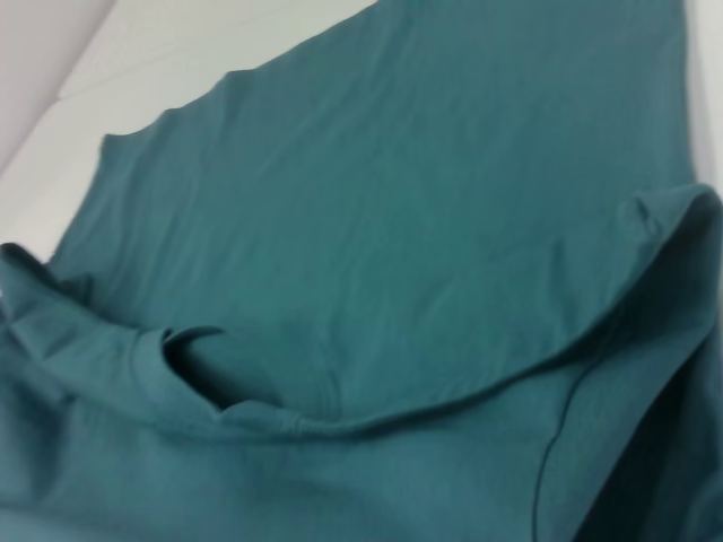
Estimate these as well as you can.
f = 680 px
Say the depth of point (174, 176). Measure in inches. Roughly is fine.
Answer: About 22 in.
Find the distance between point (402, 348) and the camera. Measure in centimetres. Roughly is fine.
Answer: 30 cm or so.
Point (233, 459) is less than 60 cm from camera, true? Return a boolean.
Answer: true
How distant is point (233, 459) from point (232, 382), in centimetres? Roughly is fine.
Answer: Looks like 4 cm.
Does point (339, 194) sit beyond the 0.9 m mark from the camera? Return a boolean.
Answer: false
